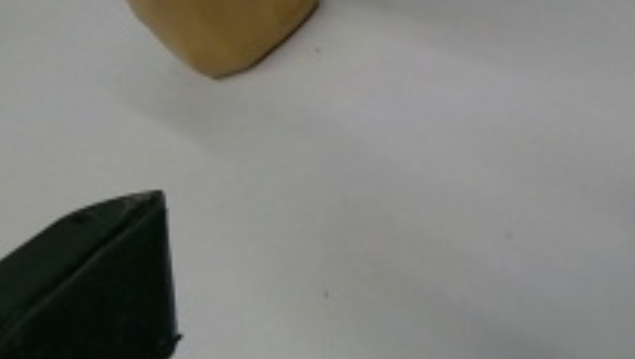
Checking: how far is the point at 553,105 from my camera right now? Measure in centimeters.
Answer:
23.7 cm
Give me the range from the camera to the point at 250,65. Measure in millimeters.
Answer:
326 mm
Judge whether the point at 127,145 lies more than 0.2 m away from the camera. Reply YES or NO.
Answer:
YES
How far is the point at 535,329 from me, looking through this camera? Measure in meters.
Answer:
0.192 m
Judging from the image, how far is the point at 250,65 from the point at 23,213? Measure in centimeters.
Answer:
12.5 cm
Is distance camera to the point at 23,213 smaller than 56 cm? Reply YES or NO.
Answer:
YES
